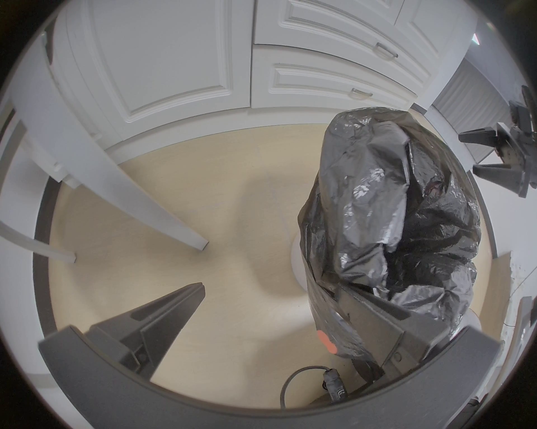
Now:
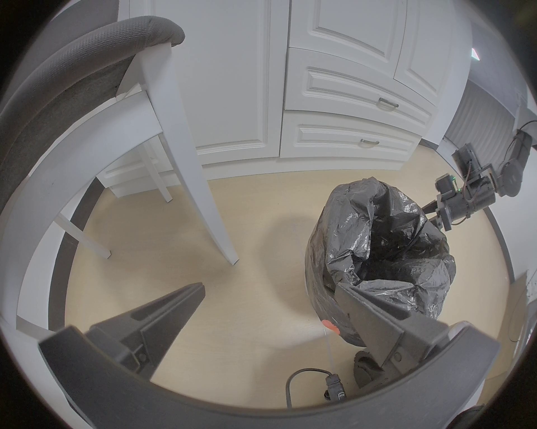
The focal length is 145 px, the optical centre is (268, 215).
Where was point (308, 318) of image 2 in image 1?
[298, 304]
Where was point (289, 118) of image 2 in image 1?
[261, 55]
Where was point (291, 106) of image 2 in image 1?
[263, 39]
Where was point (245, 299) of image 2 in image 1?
[222, 291]
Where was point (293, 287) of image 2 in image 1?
[278, 269]
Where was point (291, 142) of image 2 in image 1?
[265, 87]
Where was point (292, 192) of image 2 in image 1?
[269, 150]
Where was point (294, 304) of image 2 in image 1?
[281, 289]
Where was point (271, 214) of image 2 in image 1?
[245, 180]
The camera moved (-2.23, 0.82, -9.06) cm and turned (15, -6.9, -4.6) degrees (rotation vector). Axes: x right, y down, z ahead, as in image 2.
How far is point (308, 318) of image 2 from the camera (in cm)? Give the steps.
Match in image 1: (298, 304)
Lens distortion: too large to triangulate
Depth by eye ~ 29.5 cm
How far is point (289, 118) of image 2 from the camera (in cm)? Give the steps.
Match in image 1: (261, 55)
Lens distortion: too large to triangulate
Depth by eye ~ 40.6 cm
